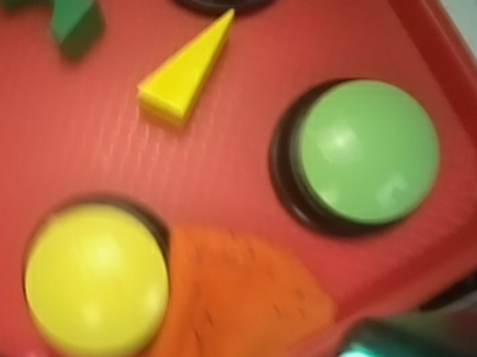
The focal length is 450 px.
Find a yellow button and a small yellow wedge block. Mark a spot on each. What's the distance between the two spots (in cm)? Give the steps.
Yellow button: at (96, 271), depth: about 22.2 cm
Small yellow wedge block: at (169, 91), depth: about 22.5 cm
Gap in the image plane: about 9.7 cm
Depth gap = 22.5 - 22.2 = 0.3 cm
Total distance = sqrt(gap in the image plane^2 + depth gap^2) = sqrt(9.7^2 + 0.3^2) = 9.7 cm
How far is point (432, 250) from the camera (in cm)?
25.0
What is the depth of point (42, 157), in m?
0.26
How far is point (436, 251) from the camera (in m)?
0.25
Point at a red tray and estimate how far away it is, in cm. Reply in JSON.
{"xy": [2, 131], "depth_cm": 26.3}
